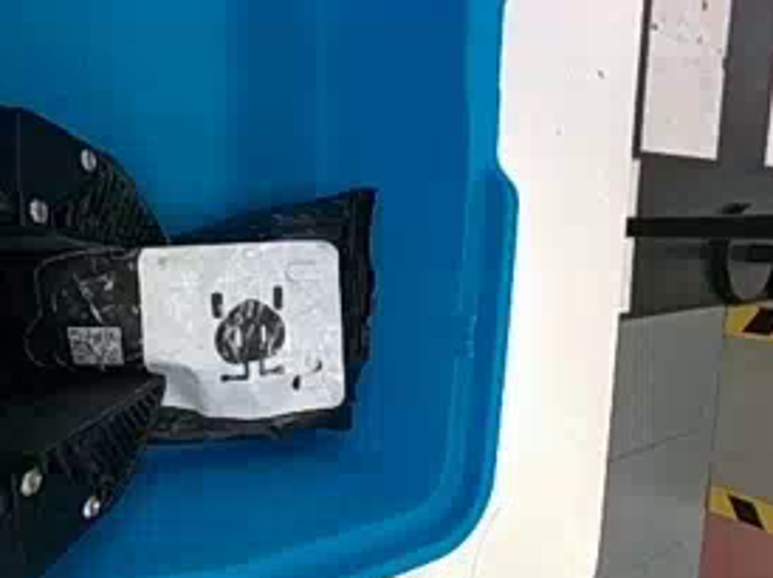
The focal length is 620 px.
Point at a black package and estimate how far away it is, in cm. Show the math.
Position in the image: (210, 311)
Edges: (167, 250), (195, 437)
Size in the image = √((195 - 167)² + (437 - 250)²) = 189 px
Physical size ≈ 5.9 cm
Distance = focal length · physical size / size in the image = 620 · 5.9 / 189 = 19.4 cm
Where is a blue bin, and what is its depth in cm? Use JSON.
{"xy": [260, 105], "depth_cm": 22.3}
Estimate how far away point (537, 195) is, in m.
0.303
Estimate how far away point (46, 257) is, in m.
0.161
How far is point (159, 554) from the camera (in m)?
0.161
